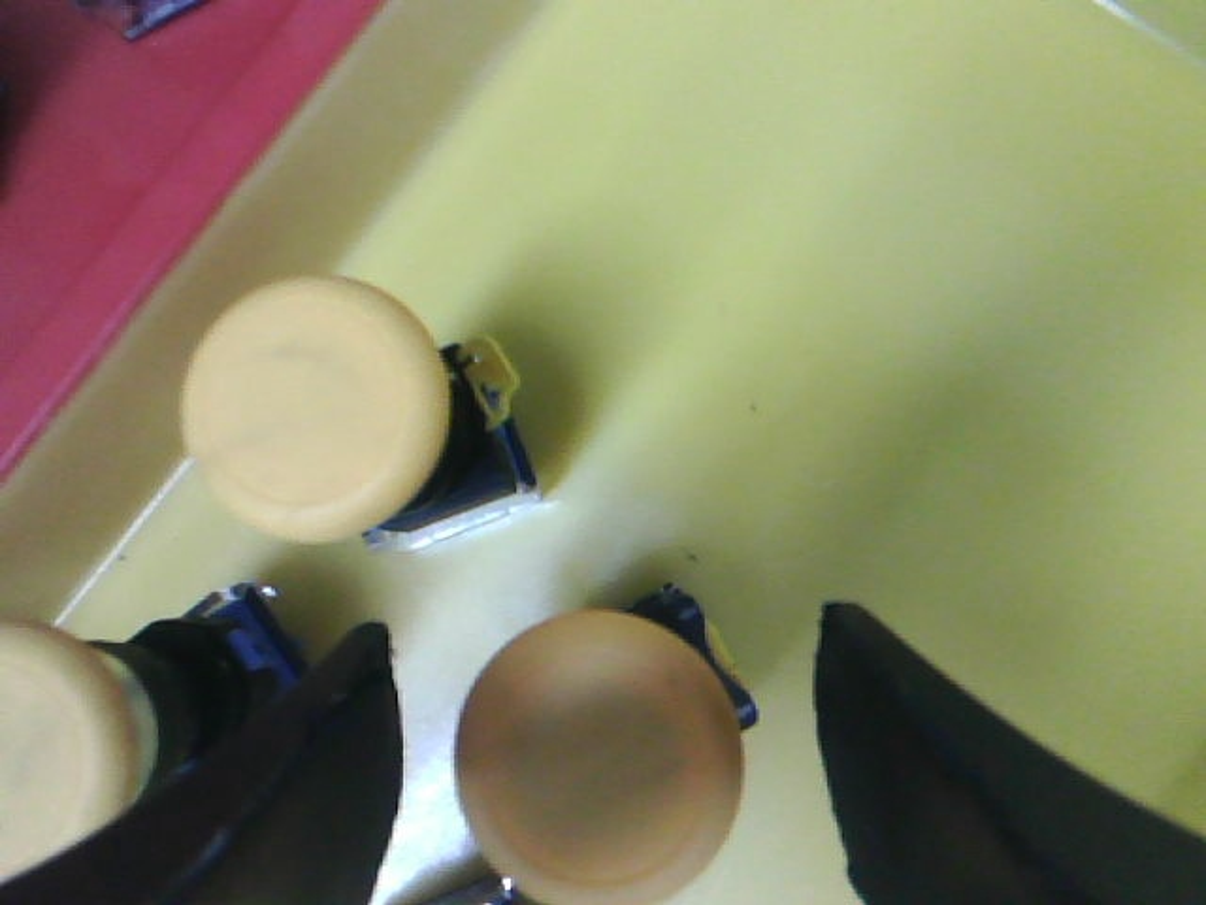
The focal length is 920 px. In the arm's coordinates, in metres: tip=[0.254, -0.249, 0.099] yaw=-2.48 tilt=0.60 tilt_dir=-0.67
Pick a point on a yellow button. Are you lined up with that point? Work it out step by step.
Yellow button: at (315, 406)
Spot straight below the gripper: (615, 683)
Error right in the image: about -0.040 m
Error up in the image: about 0.038 m
Image right, in the arm's axes = (cos(yaw), sin(yaw)) = (cos(-2.48), sin(-2.48)) = (-0.789, -0.614)
Image up, in the arm's axes = (-sin(yaw), cos(yaw)) = (0.614, -0.789)
Move = error right * image right + error up * image up = -0.040 * (-0.789, -0.614) + 0.038 * (0.614, -0.789) = (0.055, -0.005) m
Target = tip + move = (0.254, -0.249) + (0.055, -0.005) = (0.309, -0.254) m
Distance to move = sqrt(0.055^2 + (-0.005)^2) = 0.055 m
Lined up (within 0.02 m)? 0.055 >= 0.02, so no
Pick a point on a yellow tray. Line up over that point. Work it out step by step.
Yellow tray: at (835, 278)
Spot straight below the gripper: (615, 683)
Error right in the image: about 0.038 m
Error up in the image: about 0.080 m
Image right, in the arm's axes = (cos(yaw), sin(yaw)) = (cos(-2.48), sin(-2.48)) = (-0.789, -0.614)
Image up, in the arm's axes = (-sin(yaw), cos(yaw)) = (0.614, -0.789)
Move = error right * image right + error up * image up = 0.038 * (-0.789, -0.614) + 0.080 * (0.614, -0.789) = (0.019, -0.086) m
Target = tip + move = (0.254, -0.249) + (0.019, -0.086) = (0.273, -0.335) m
Distance to move = sqrt(0.019^2 + (-0.086)^2) = 0.088 m
Already lined up (within 0.02 m)? 0.088 >= 0.02, so no
